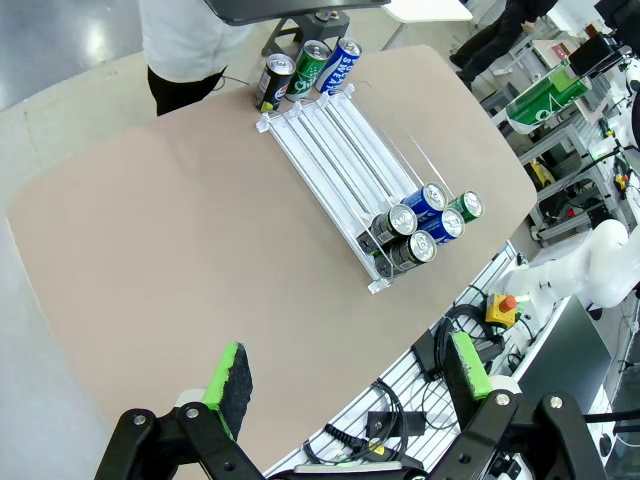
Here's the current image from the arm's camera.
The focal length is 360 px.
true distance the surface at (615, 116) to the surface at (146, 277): 2928 millimetres.
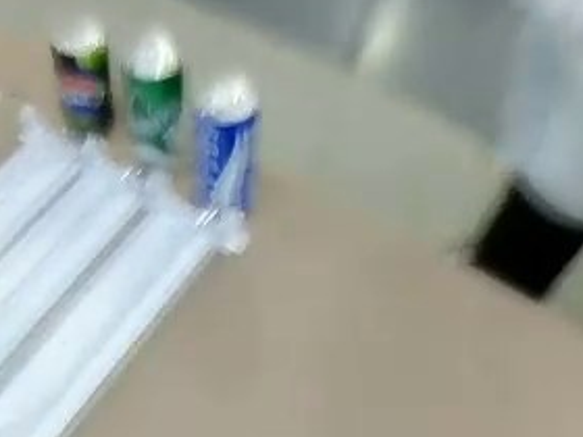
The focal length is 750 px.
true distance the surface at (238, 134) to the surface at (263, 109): 1425 millimetres.
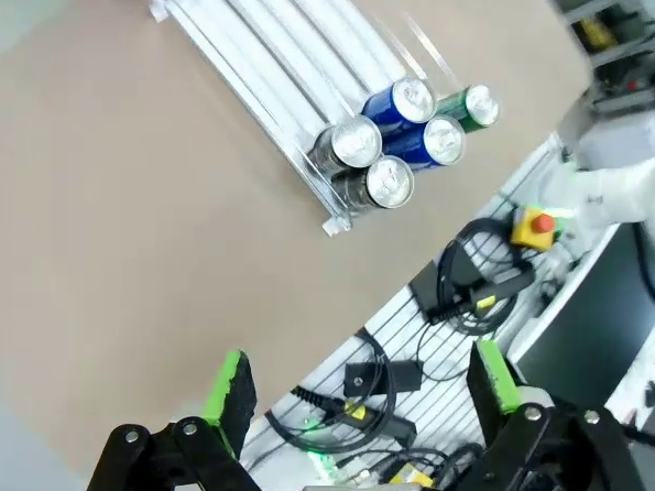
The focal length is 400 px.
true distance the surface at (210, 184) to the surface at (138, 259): 124 millimetres.
